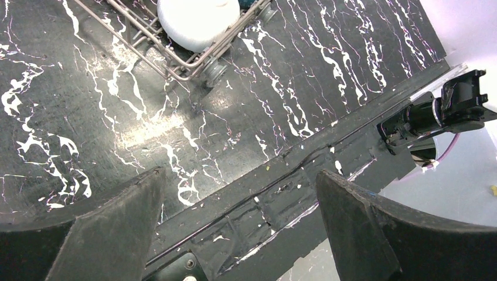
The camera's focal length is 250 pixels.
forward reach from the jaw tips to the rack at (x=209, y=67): 0.169 meters.
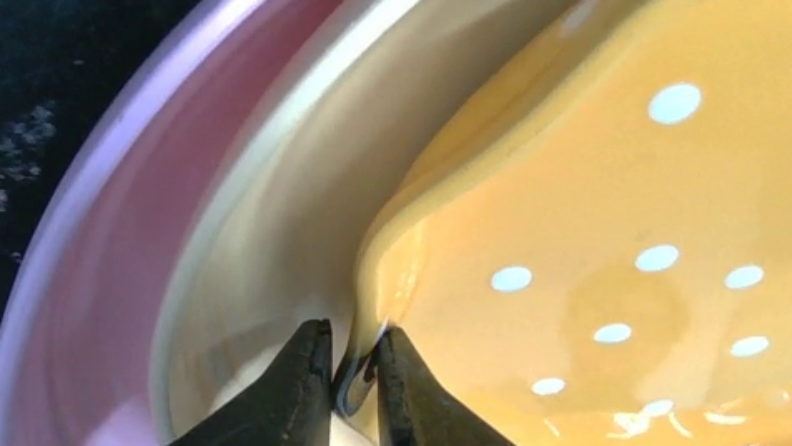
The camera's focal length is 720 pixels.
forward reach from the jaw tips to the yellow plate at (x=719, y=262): 0.006 meters.
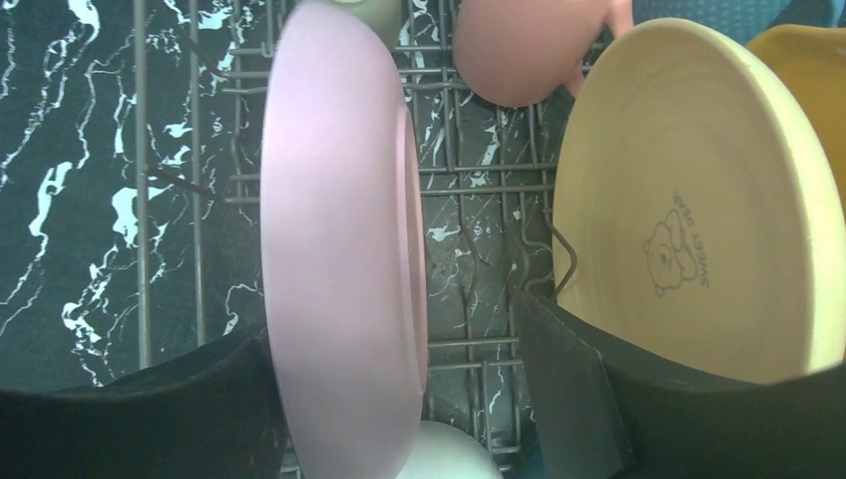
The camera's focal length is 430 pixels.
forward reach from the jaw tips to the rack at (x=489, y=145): 0.162 meters.
